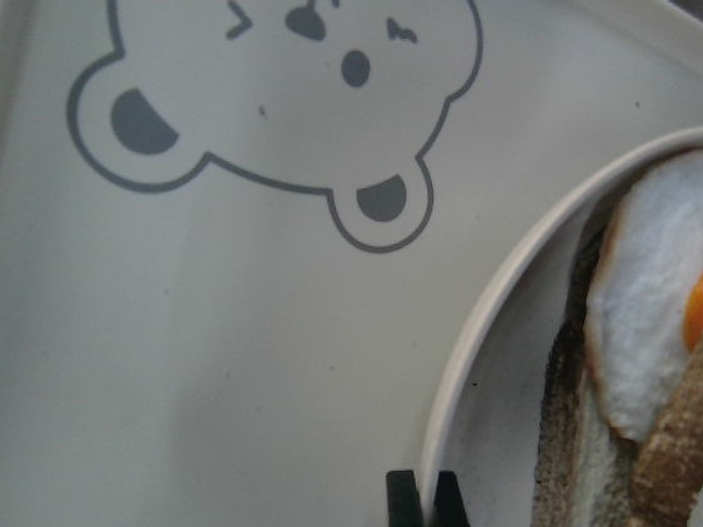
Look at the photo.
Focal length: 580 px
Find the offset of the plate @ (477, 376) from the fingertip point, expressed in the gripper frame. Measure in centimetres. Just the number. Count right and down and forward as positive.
+1.8, -3.3, +1.7

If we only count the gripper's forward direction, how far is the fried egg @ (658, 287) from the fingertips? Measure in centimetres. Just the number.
1.3

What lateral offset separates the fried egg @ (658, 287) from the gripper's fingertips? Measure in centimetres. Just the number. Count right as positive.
+6.9

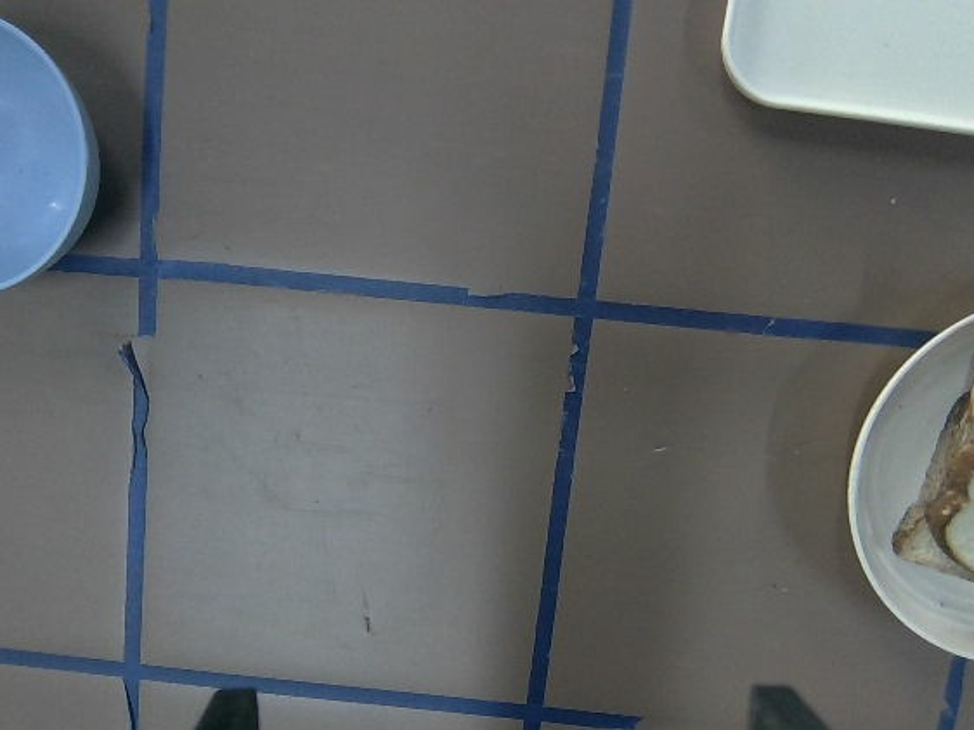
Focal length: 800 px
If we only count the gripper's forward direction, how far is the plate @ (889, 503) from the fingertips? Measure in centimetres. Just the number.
28.3

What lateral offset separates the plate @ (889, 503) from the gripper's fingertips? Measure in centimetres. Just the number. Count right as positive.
+23.6

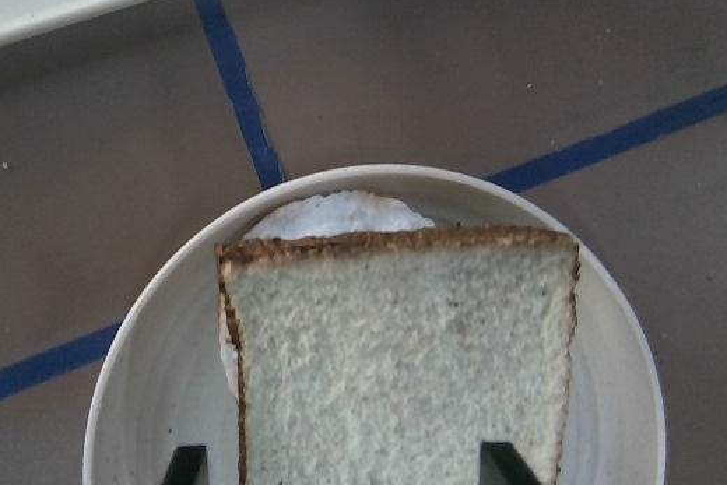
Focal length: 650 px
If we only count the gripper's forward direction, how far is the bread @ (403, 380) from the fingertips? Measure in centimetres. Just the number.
3.7

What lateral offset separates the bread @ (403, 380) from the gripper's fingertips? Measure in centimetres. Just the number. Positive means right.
+2.1

